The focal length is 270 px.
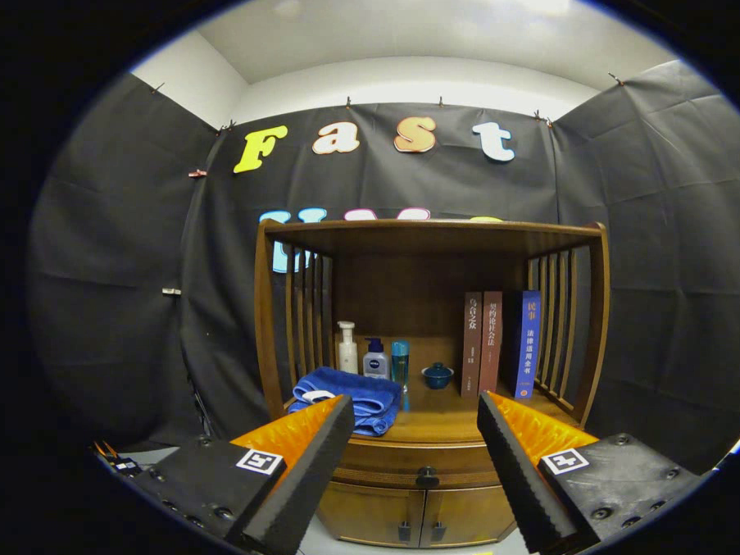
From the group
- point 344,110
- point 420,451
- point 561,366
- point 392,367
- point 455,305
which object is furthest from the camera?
point 344,110

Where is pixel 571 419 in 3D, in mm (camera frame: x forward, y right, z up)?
(306, 341, -289)

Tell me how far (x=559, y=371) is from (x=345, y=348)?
473 millimetres

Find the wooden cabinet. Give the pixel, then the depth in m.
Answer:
(428, 327), 0.681 m

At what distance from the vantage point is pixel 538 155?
1.08m

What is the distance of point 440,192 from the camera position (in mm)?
1141

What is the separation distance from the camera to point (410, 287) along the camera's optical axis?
2.299ft

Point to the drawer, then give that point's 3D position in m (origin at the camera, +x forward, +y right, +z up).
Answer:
[424,463], at (0.320, 0.069, -0.337)

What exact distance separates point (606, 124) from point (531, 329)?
1229 mm

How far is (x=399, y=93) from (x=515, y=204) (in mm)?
1132

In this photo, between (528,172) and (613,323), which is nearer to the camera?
(613,323)

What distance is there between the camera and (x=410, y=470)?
12.80 inches

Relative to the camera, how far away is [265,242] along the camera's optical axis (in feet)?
1.38

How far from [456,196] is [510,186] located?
283 mm

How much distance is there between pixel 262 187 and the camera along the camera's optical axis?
123.1cm

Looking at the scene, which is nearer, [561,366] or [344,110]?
[561,366]

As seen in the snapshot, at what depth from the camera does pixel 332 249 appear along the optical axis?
1.980 feet

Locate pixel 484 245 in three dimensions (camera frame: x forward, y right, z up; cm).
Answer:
(49.4, 22.4, 7.5)

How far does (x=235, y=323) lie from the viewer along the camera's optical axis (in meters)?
1.16
